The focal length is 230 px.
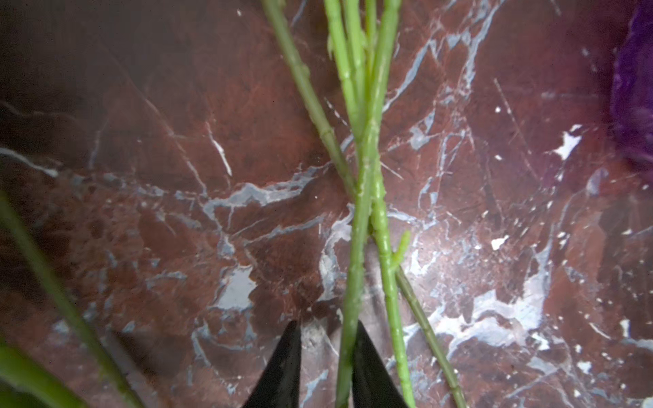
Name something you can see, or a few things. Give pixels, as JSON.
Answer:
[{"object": "vase", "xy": [633, 88]}]

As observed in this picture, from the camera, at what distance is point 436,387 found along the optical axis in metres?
0.115

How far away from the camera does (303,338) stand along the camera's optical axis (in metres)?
0.104

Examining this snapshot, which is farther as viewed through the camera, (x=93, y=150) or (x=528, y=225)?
(x=528, y=225)

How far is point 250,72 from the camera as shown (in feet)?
0.281

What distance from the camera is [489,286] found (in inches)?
4.28

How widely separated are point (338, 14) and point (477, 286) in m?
0.122

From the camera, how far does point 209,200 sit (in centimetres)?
9.1

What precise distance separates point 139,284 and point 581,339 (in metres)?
0.213

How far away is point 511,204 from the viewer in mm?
103

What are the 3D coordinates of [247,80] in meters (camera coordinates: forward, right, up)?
(0.086, -0.029, 0.043)

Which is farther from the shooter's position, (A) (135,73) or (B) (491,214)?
(B) (491,214)

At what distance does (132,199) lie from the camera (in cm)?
8.9

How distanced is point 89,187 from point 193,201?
38mm

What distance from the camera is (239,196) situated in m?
0.092

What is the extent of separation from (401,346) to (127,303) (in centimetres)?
11.9

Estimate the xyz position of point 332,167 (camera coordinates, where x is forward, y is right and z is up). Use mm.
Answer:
(94, 3, 14)
